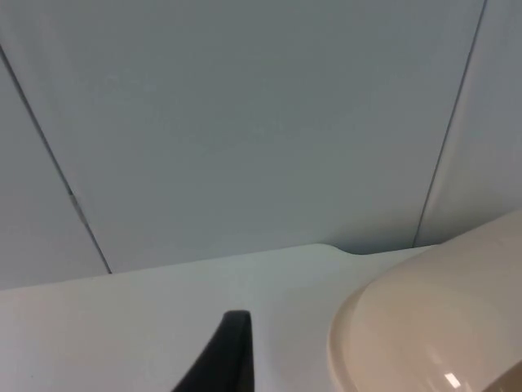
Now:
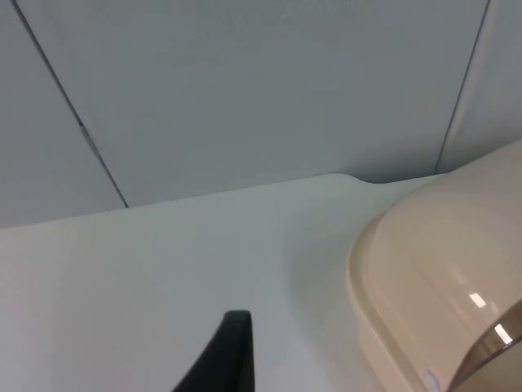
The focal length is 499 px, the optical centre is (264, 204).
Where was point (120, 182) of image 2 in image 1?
[105, 249]
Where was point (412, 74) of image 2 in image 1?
[389, 153]
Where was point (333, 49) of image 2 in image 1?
[315, 129]
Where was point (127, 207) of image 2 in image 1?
[110, 273]
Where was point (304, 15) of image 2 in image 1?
[289, 99]
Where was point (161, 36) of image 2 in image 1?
[154, 114]
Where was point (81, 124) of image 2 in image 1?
[70, 192]
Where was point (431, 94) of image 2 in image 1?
[407, 172]
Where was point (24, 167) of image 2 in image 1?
[10, 232]
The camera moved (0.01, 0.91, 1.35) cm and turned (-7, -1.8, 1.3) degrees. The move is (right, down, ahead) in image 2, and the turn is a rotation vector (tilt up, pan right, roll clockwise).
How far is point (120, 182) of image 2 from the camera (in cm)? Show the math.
Same point in image 1: (105, 249)
Lens distortion: small
With the camera's turn undone = (105, 249) rotated by (7, 1.8, -1.3) degrees = (123, 191)
Disparity in y = 191 - 182 = 9 px, too small to triangulate
Depth by eye ≈ 58.2 cm
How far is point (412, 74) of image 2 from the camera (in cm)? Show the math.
Same point in image 1: (389, 153)
Lens distortion: small
With the camera's turn undone = (389, 153) rotated by (7, 1.8, -1.3) degrees = (407, 86)
Disparity in y = 86 - 74 = 12 px
Pixels from centre = 86 - 204 = -118 px
Depth = (focal length * move down - pixels from centre * move ahead) / disparity = (499 * 0.91 - (-118) * 1.35) / 12 = (454.09 - (-159.3)) / 12 = 613.39 / 12 = 51.1 cm
